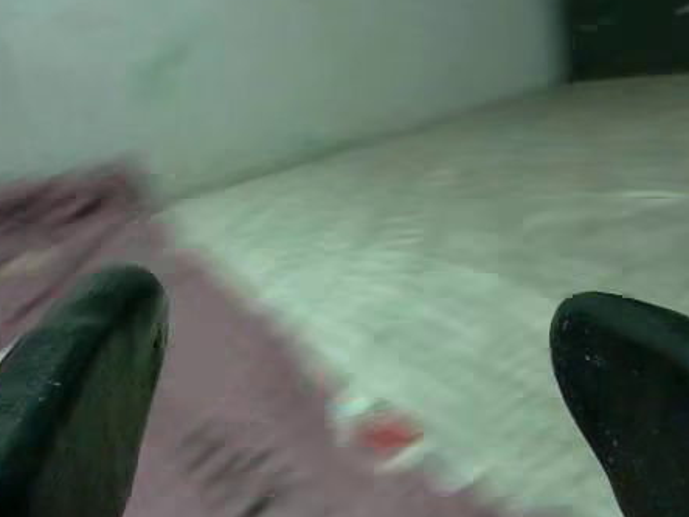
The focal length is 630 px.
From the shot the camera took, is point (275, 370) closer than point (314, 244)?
Yes

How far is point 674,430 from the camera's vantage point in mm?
73

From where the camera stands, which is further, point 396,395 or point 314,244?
point 314,244

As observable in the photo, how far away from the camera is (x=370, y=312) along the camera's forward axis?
600 millimetres

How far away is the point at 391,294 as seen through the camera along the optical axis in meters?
0.630

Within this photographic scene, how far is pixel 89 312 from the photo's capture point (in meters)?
0.078

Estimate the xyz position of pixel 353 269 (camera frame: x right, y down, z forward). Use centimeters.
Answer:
(0.9, 1.3, 72.8)

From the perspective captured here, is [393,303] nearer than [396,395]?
No

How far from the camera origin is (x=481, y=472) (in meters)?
0.353

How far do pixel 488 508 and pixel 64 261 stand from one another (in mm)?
820

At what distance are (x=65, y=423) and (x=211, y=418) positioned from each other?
0.388 metres

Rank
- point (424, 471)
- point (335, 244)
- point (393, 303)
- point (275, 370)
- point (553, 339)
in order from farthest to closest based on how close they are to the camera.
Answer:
point (335, 244) > point (393, 303) > point (275, 370) > point (424, 471) > point (553, 339)

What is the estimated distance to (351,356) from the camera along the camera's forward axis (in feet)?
1.723

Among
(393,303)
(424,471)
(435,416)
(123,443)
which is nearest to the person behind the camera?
(123,443)

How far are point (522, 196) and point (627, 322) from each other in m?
0.816

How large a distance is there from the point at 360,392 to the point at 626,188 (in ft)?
1.708

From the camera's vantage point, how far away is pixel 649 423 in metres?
0.078

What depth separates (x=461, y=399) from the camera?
1.405 ft

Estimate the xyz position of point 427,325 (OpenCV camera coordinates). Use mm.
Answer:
(71, 58, 547)

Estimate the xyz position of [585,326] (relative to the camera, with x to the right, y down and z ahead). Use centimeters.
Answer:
(3.5, 1.0, 9.3)

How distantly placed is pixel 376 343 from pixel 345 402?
0.421 ft

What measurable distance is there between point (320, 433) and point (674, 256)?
14.75 inches

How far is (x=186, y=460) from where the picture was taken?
0.392 m
